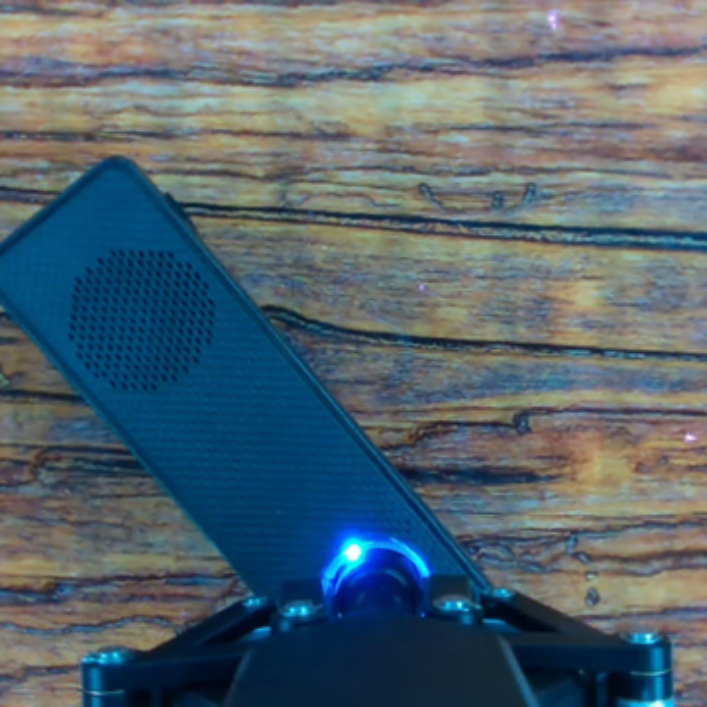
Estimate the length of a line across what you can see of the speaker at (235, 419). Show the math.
Physical size: about 5.7 cm
Opposite edges: (161, 482), (303, 363)
Size in pixels = sqrt((303 - 161)^2 + (482 - 363)^2) = 185 px
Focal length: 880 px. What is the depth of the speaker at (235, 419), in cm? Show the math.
Distance = focal length * physical size / size in pixels = 880 * 5.7 / 185 = 27.1 cm
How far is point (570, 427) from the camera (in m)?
0.339
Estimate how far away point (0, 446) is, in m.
0.332
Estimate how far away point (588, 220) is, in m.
0.332
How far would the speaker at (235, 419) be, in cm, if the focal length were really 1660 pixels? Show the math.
Distance = focal length * physical size / size in pixels = 1660 * 5.7 / 185 = 51.1 cm
